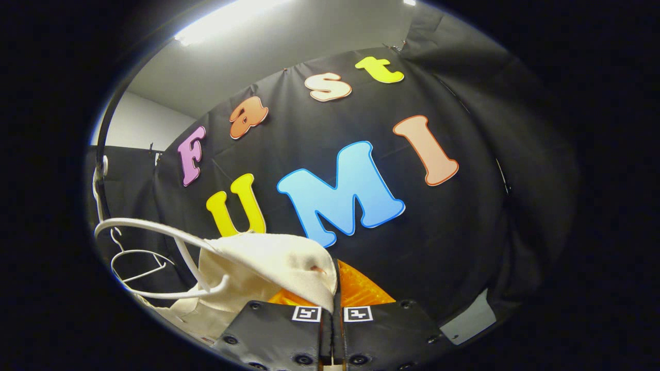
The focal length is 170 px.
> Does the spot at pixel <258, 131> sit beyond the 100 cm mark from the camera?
no
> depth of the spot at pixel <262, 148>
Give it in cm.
59.0
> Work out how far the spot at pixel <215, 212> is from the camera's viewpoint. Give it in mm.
582
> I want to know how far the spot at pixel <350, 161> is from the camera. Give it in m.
0.522
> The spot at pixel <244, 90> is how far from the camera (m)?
0.654
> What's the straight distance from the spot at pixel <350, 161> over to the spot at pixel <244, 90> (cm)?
75.9
